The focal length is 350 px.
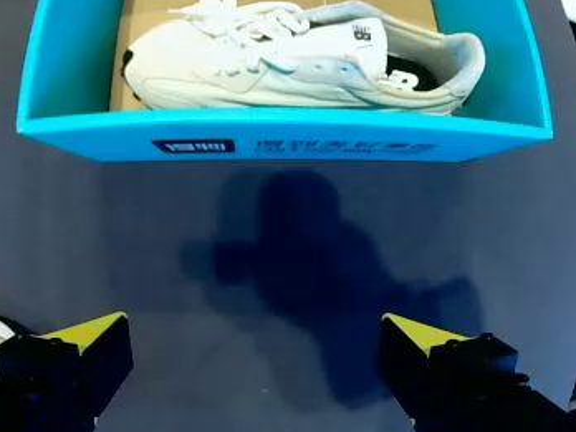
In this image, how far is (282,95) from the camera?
0.788ft

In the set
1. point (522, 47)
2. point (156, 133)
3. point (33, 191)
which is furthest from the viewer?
point (33, 191)

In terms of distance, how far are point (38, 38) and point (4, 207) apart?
0.722 feet

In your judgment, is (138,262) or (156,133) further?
(138,262)

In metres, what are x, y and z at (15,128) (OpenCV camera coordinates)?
(-0.292, -0.091, 0.283)

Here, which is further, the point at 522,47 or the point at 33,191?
the point at 33,191

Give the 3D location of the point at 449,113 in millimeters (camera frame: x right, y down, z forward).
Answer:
(131, -80, 251)

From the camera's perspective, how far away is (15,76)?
28.0 cm

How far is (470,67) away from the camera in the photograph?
0.709 feet

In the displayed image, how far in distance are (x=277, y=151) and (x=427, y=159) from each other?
0.157 meters

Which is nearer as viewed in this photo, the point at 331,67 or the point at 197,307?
the point at 331,67

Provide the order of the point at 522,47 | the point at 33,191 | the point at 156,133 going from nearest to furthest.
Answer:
the point at 156,133
the point at 522,47
the point at 33,191

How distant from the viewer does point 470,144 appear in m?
0.237

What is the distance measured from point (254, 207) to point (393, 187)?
0.137 metres

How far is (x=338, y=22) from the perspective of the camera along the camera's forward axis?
225 mm

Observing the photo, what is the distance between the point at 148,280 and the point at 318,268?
0.161m

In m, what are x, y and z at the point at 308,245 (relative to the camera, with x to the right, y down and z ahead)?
(0.019, 0.028, 0.324)

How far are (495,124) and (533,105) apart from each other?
0.068 m

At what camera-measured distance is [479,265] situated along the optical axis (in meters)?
0.349

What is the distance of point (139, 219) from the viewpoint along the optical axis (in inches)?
11.98

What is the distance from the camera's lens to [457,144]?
0.240 metres

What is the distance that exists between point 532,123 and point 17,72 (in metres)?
0.514

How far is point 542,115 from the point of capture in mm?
211
